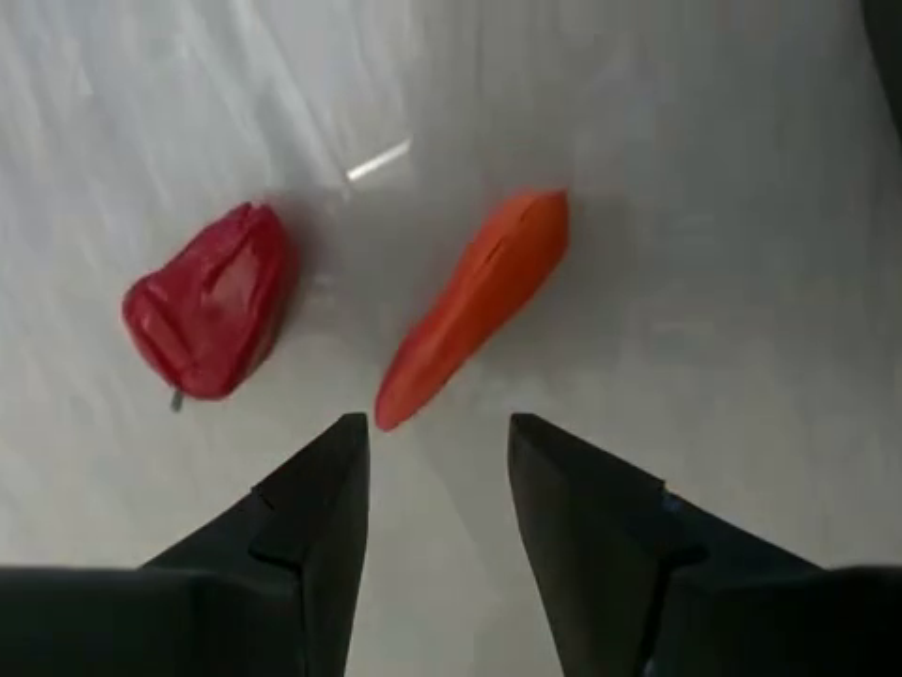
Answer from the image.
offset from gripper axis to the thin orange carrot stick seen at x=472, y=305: Right: 0.2 inches, up: 0.9 inches.
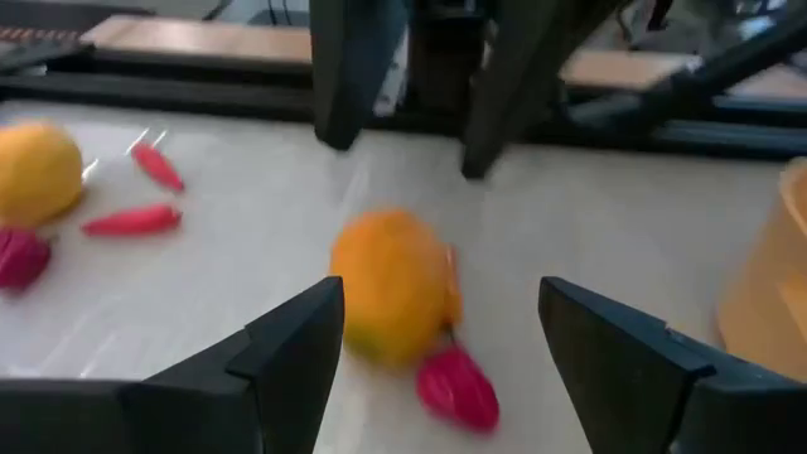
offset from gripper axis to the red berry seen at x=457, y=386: Right: 0.4 inches, down: 2.3 inches.
